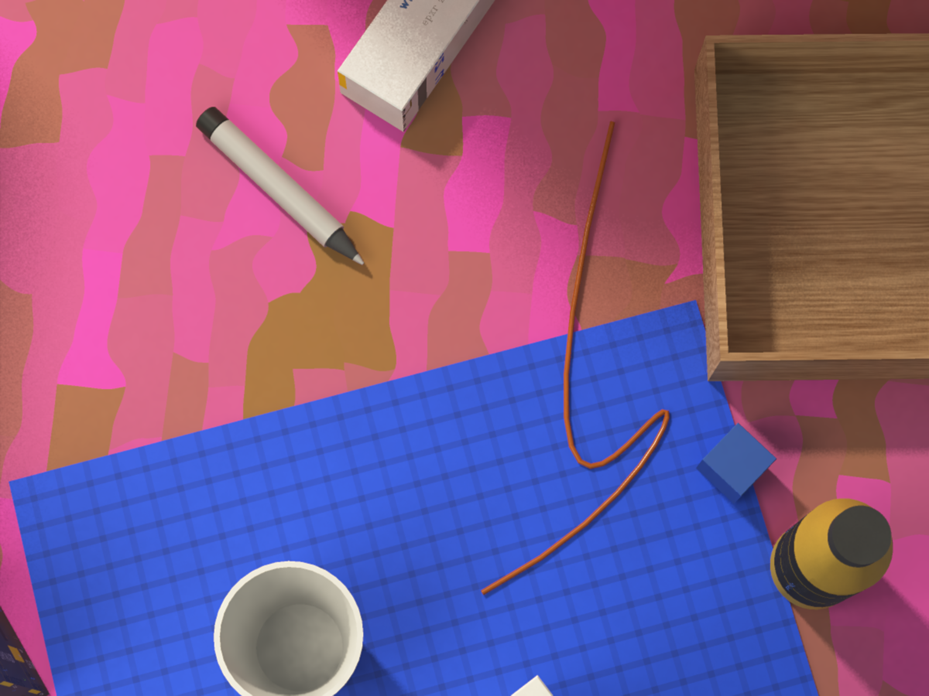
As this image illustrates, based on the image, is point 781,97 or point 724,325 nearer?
point 724,325

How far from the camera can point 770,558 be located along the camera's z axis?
3.664ft

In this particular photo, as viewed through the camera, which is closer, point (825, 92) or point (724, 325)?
point (724, 325)

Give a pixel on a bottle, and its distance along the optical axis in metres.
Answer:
(831, 554), 1.002 metres

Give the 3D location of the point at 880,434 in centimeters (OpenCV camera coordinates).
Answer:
(24.1, 5.0, 113.7)

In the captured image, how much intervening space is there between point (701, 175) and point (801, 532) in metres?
0.242

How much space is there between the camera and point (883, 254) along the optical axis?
1.156 meters

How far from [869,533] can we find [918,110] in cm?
31.0

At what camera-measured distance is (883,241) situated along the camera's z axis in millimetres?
1158

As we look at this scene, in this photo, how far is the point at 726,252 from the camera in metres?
1.155

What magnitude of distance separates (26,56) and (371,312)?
26.4 centimetres

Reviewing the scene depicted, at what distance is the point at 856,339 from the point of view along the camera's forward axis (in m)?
1.144

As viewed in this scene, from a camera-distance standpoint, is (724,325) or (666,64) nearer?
(724,325)

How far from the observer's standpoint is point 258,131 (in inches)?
46.25

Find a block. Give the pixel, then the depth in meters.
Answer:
[735,462], 1.100 meters

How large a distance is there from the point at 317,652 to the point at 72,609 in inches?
5.55

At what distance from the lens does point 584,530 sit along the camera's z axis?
1.120 metres

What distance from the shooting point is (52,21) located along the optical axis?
1.189 metres

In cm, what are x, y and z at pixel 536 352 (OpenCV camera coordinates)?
(4.2, 0.2, 114.4)
